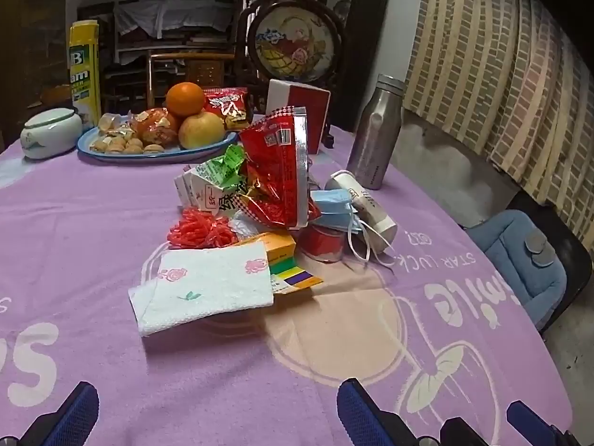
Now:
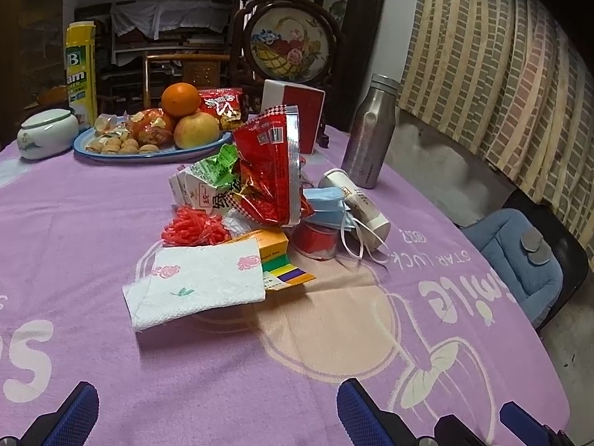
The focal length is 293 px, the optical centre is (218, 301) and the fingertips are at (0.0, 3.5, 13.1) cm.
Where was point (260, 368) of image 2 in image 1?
[267, 372]
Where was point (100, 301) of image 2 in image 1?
[106, 304]
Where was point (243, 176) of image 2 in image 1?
[250, 177]
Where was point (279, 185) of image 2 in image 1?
[286, 188]
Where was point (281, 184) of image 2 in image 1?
[288, 186]
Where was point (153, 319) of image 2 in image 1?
[161, 323]
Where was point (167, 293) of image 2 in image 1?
[174, 297]
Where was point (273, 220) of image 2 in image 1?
[281, 223]
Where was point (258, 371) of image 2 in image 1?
[265, 375]
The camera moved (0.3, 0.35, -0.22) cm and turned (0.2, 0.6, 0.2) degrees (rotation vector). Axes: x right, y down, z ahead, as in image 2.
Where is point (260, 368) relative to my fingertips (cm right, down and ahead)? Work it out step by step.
Match in image 1: (267, 372)
Lens distortion: small
Corrected for the turn = (267, 372) rotated by (-0.2, -0.6, -0.2) degrees = (264, 373)
Parallax in y = 373 − 368 = 5 px, too small to triangulate
Depth by eye ≈ 20.6 cm
Right of the camera = (x − centre x) × depth / focal length = (260 − 218) × 20.6 / 293 = 3.0 cm
Down from the camera = (y − centre y) × depth / focal length = (368 − 301) × 20.6 / 293 = 4.7 cm
From the fingertips = (right, down, depth) − fingertips = (3.0, 4.7, 20.6) − (0.0, 3.5, 13.1) = (3.0, 1.2, 7.5) cm
Would closing now pinch that exact spot? no
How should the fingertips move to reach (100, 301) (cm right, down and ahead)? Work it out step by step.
Match in image 1: (106, 304)
Lens distortion: small
Corrected for the turn = (106, 304) rotated by (-0.2, -0.6, -0.2) degrees = (102, 305)
Parallax in y = 305 − 301 = 4 px, too small to triangulate
Depth by eye ≈ 23.6 cm
Right of the camera ≈ -10.0 cm
Down from the camera ≈ 0.0 cm
From the fingertips = (right, down, depth) − fingertips = (-10.0, 0.0, 23.6) − (0.0, 3.5, 13.1) = (-10.0, -3.5, 10.5) cm
Would closing now pinch that exact spot? no
